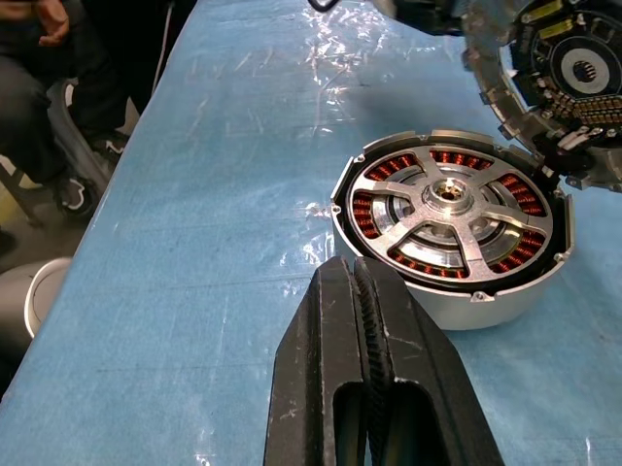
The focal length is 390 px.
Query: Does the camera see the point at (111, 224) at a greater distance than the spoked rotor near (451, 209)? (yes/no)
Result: yes
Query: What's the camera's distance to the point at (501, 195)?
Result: It's 15.1 cm away.
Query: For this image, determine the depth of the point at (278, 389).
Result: Roughly 6.1 cm.
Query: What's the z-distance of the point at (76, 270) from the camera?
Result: I'd estimate 19.2 cm.
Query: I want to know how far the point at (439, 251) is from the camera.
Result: I'd estimate 13.9 cm.
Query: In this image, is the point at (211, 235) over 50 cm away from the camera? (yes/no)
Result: no
